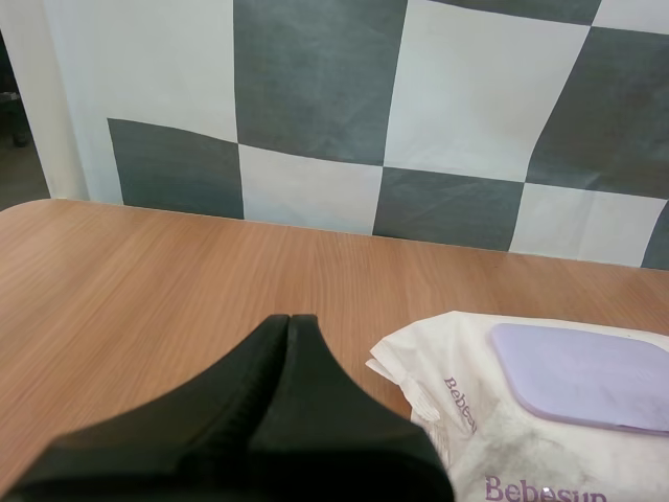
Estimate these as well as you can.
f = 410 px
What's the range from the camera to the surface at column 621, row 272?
0.448 metres

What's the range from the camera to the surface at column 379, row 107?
0.402 metres

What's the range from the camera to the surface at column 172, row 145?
0.436 metres

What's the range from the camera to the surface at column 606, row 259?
0.461 metres

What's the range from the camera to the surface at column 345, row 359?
0.297 metres

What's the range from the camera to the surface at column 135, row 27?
0.377 metres

